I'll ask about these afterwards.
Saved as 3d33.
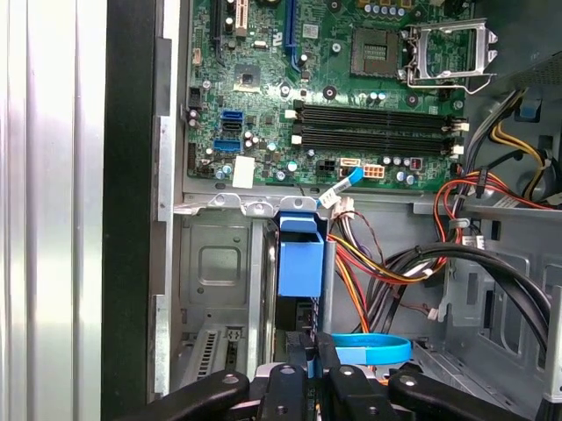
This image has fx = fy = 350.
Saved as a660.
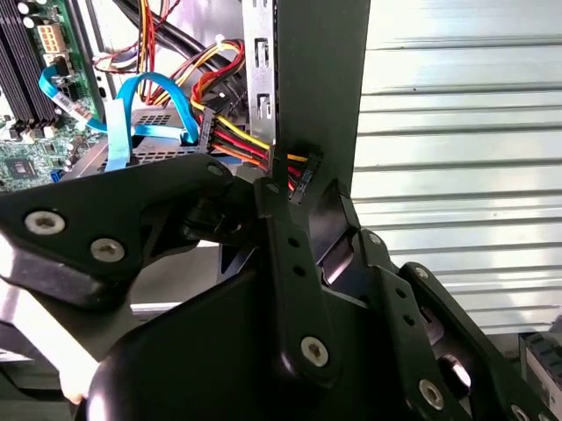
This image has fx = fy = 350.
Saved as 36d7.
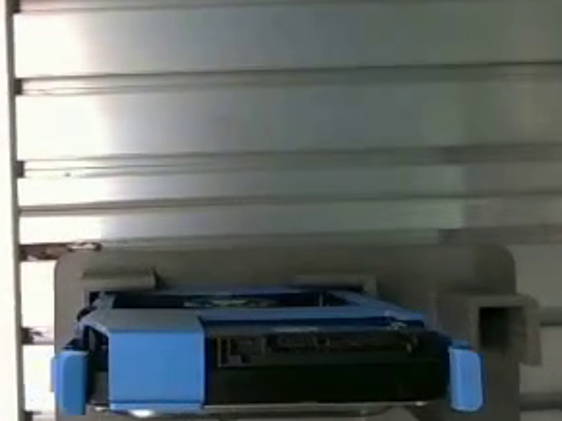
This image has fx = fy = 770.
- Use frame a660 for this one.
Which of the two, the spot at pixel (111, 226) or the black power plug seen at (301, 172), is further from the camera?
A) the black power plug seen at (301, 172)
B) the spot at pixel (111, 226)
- A
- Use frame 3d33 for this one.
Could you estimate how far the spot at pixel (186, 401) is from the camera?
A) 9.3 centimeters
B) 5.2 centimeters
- A
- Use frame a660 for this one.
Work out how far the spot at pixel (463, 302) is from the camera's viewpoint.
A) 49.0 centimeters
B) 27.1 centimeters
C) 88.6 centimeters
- A
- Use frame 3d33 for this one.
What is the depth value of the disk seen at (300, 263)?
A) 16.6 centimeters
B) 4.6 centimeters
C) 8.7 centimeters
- A
